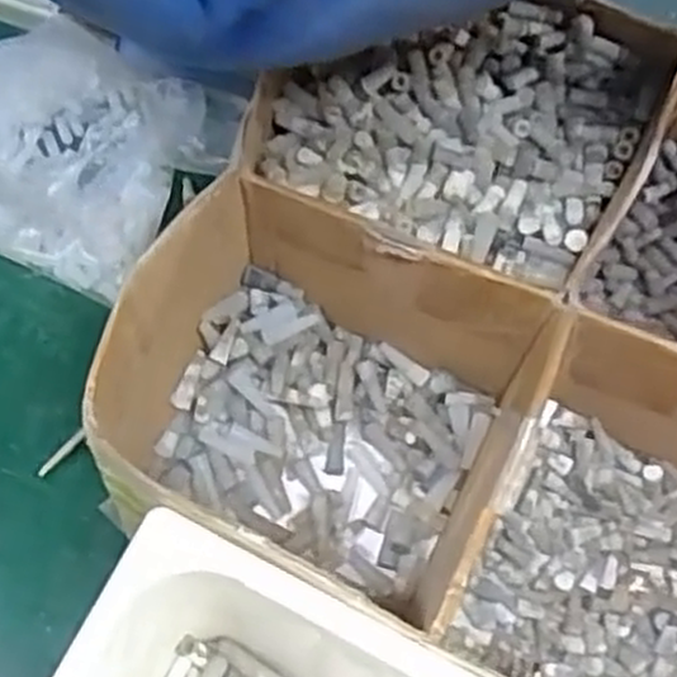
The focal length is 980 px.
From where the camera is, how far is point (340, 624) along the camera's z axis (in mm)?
310

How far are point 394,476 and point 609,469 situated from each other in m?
0.089

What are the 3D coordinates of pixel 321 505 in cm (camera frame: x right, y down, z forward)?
(-0.8, 7.1, 41.1)

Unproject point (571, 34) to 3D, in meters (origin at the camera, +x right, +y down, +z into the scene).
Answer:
(0.093, -0.122, 0.415)

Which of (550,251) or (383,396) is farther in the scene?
(383,396)

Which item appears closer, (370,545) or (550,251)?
(550,251)

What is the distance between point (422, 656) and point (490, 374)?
14.4cm

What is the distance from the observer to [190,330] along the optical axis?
1.352 ft

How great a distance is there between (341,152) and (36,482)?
0.674 ft

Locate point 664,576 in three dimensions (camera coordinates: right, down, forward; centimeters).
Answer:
(13.2, 9.8, 40.7)

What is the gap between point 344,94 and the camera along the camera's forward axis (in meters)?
0.405

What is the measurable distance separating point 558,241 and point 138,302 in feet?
0.522

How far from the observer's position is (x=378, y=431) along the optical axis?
1.429 feet

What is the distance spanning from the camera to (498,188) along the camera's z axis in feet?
1.271

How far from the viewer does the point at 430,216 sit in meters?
0.388

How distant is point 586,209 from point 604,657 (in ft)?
0.583

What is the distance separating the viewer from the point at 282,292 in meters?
0.425

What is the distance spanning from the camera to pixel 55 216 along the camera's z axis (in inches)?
18.93

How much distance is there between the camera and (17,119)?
495 millimetres

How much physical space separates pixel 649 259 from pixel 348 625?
0.228 metres
